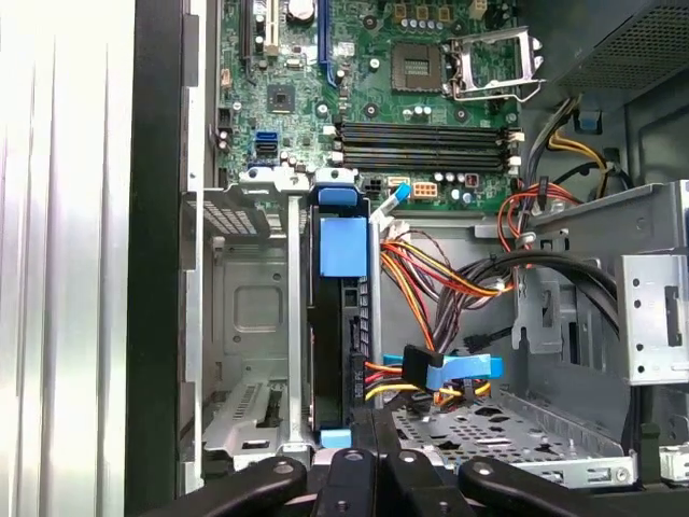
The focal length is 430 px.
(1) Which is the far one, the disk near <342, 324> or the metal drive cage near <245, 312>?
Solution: metal drive cage
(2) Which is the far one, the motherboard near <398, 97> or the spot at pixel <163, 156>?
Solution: motherboard near <398, 97>
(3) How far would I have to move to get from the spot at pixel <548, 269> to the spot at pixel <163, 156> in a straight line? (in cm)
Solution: 26.0
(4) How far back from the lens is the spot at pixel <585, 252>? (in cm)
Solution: 27.6
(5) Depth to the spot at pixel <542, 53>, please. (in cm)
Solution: 33.1
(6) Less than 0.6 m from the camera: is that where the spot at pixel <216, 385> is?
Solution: Yes
